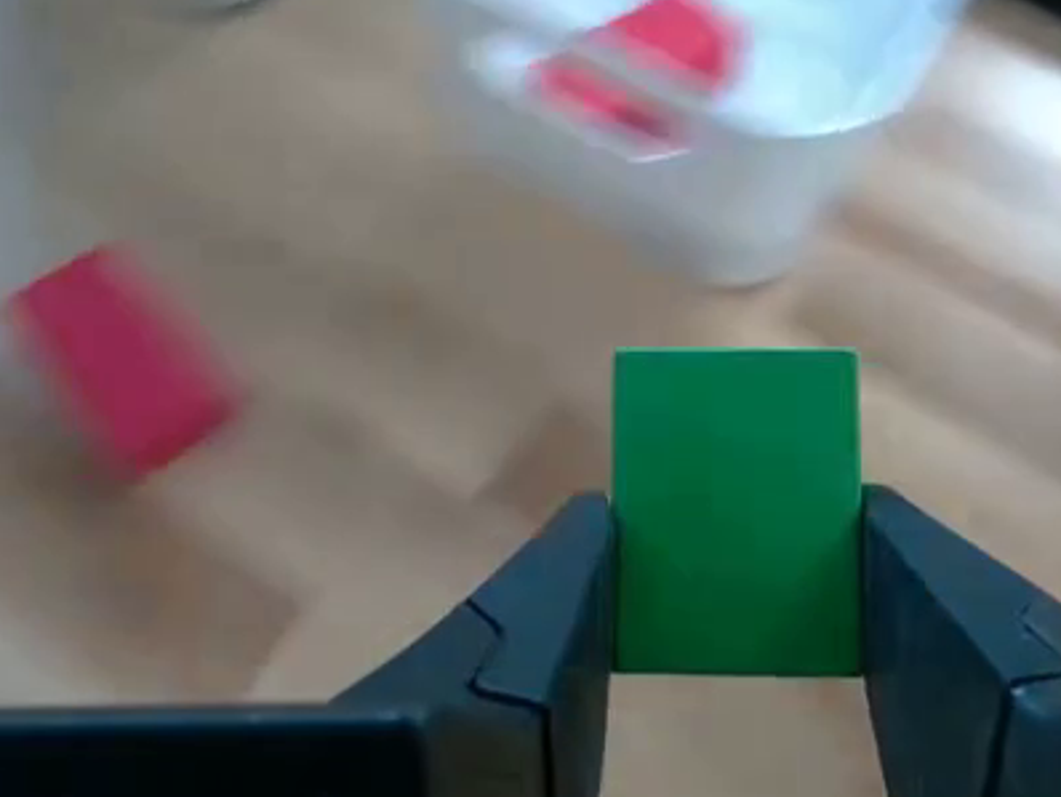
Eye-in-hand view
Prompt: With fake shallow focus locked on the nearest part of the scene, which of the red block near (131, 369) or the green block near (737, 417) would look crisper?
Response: the green block

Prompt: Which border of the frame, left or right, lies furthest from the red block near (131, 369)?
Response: right

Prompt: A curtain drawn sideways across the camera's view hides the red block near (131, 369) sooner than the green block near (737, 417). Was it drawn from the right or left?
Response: left

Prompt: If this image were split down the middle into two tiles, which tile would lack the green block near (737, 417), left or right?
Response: left

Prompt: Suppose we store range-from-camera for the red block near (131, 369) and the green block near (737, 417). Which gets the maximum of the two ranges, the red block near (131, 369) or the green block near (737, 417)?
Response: the red block

